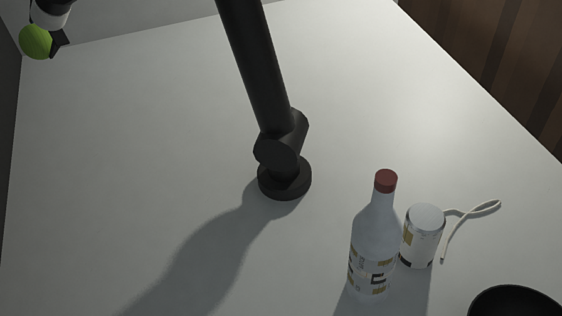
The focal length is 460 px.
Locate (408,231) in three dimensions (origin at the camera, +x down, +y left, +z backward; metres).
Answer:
(0.124, -0.217, -0.789)

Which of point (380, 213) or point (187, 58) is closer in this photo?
point (380, 213)

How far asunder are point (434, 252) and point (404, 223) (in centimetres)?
8.1

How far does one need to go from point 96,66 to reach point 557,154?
50.32 inches

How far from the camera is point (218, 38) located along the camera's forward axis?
55.80 inches

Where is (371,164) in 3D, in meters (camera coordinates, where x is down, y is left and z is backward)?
(0.015, -0.201, -1.033)

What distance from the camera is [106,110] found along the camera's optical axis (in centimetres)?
121.0

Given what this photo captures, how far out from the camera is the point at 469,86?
1.20 meters

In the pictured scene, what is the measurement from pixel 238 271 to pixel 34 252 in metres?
0.41

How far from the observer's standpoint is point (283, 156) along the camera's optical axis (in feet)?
2.89

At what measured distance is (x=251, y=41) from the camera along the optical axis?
2.400 feet

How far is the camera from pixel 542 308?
2.435ft

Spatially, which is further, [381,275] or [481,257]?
[481,257]

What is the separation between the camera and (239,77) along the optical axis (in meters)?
1.28

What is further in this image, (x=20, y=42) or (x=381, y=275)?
(x=20, y=42)

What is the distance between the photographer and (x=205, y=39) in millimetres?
1416

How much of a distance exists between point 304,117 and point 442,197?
33.3cm

